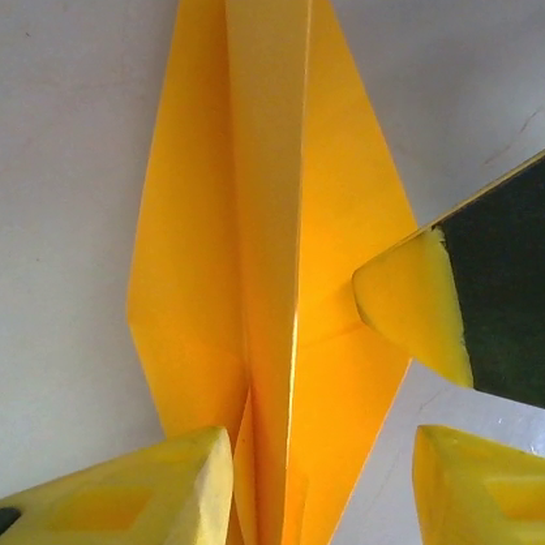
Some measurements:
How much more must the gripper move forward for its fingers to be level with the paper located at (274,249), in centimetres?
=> 5.0
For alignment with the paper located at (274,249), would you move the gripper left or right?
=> left
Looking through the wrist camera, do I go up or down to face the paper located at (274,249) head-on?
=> up
